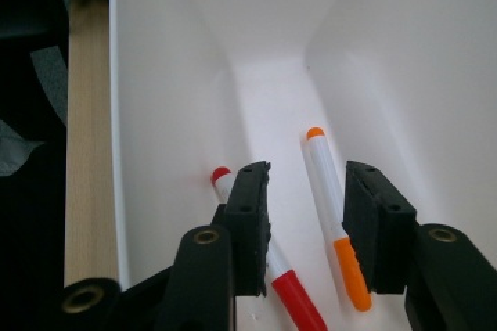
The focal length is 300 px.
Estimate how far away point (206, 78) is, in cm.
24.9
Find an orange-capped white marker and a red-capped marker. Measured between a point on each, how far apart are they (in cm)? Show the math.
Orange-capped white marker: at (327, 200), depth ~ 22.2 cm
Red-capped marker: at (294, 292), depth ~ 19.9 cm
Gap in the image plane ~ 6.4 cm
Depth gap = 22.2 - 19.9 = 2.3 cm
Total distance = sqrt(gap in the image plane**2 + depth gap**2) = sqrt(6.4**2 + 2.3**2) = 6.8 cm
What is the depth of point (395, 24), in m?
0.233
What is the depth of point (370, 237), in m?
0.079
